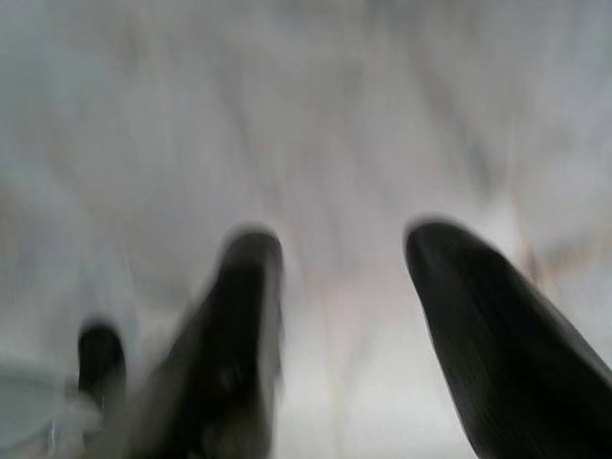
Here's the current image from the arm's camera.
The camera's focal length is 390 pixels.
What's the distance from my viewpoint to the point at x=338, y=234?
Roughly 25.1 in from the viewpoint.
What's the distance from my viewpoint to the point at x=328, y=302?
Roughly 24.9 in from the viewpoint.
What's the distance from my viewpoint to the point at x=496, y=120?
Roughly 25.6 in from the viewpoint.
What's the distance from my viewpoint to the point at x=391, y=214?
Roughly 25.2 in from the viewpoint.
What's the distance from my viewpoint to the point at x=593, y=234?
Roughly 25.1 in from the viewpoint.
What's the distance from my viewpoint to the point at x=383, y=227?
Roughly 25.1 in from the viewpoint.
